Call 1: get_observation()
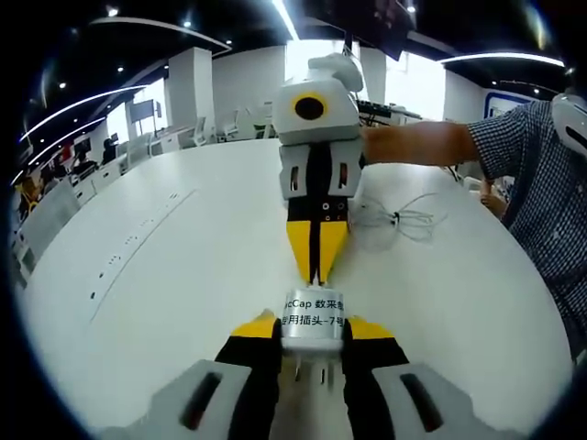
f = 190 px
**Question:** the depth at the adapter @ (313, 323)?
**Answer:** The depth is 3.7 inches.

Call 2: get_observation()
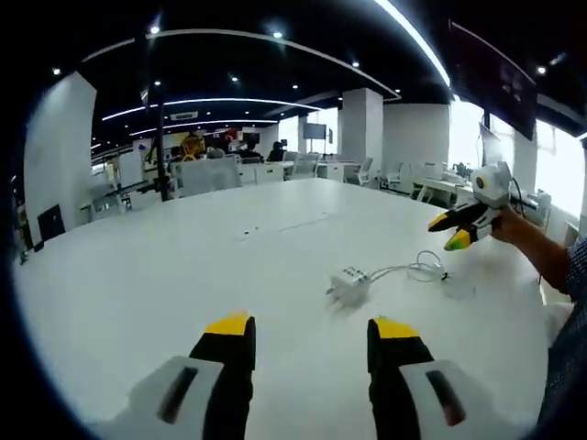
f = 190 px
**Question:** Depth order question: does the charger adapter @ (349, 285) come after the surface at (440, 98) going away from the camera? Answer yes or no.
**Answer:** no

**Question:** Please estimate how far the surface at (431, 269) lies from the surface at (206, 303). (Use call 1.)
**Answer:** Roughly 8.5 inches in a straight line.

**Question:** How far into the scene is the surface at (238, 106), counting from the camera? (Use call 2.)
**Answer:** The surface at (238, 106) sits about 191.4 inches away.

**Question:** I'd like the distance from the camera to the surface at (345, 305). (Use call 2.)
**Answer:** The depth is 8.8 inches.

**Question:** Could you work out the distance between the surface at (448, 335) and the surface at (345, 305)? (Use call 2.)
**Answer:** roughly 5.5 inches

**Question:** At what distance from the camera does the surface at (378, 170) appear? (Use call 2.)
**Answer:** Depth: 164.4 inches.

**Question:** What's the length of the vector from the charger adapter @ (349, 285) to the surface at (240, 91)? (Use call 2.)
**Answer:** About 205.8 inches apart.

